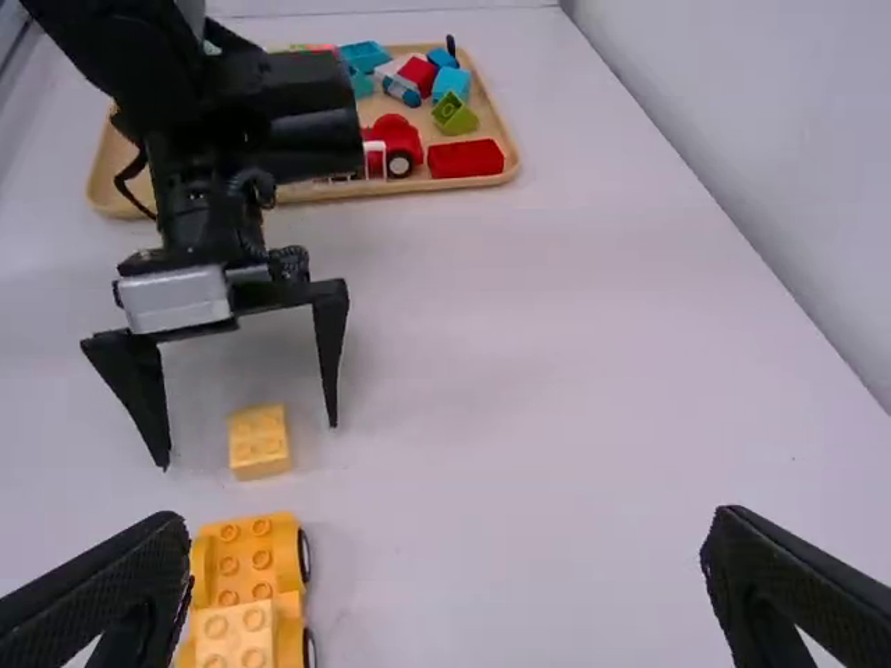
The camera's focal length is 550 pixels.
What distance separates the yellow block seen at 258,432 from the camera, in centimeters?
Roughly 31.7 centimetres
How wide is the green block seen at 453,117, for grasping purposes, in centimeters?
Roughly 4.0 centimetres
From this photo, how wide is the yellow block seen at 258,432, in centimeters?
Roughly 3.2 centimetres
